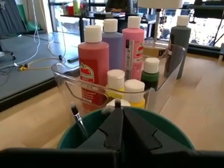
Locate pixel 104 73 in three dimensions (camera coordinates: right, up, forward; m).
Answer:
(-0.012, 0.016, 0.270)

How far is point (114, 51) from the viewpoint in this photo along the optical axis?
0.326 m

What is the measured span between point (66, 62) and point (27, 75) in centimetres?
69.3

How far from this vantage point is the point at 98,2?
151.61 inches

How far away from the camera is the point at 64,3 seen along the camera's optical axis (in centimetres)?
435.2

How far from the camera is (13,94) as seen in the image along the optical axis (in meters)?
0.359

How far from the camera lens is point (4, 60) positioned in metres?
2.921

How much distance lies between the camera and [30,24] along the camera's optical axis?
4651 millimetres

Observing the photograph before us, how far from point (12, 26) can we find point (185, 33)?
4.932 metres

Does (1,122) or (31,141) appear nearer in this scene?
(31,141)

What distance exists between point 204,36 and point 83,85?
2983 mm

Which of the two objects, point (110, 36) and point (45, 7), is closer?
point (110, 36)

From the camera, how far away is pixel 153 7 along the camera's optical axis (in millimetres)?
575

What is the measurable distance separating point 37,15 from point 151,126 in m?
5.309

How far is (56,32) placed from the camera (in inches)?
187.12

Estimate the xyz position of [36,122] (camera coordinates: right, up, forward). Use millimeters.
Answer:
(-142, -71, 307)

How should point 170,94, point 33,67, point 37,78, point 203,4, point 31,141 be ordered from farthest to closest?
point 33,67 → point 37,78 → point 203,4 → point 170,94 → point 31,141
